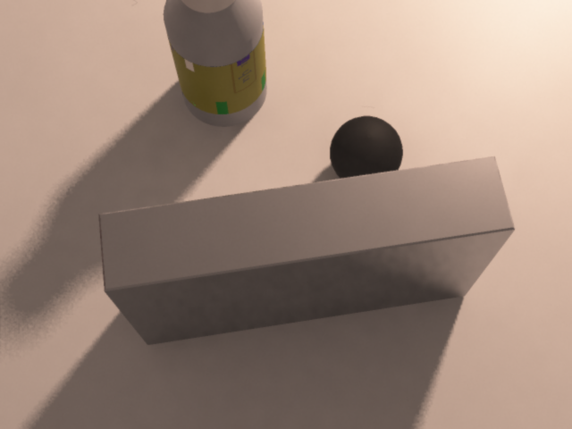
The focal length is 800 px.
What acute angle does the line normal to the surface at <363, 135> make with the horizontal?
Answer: 81 deg.
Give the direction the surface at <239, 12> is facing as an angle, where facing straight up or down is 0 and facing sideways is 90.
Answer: 61 deg.
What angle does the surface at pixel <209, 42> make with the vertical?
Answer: 29 deg.
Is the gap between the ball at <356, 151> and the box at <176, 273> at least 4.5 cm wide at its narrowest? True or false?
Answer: False.
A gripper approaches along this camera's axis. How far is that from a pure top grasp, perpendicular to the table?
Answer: 21 deg.
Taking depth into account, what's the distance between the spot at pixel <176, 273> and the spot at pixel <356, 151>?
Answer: 13.6 cm.
